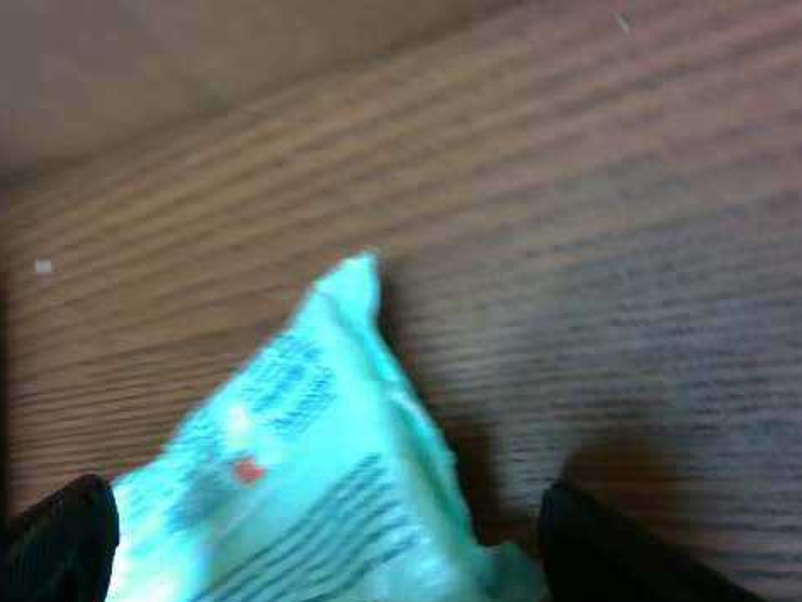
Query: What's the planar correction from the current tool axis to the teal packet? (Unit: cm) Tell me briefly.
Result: About 0.8 centimeters left and 1.2 centimeters down.
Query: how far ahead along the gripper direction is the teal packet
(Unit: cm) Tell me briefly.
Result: Roughly 1.1 centimeters.
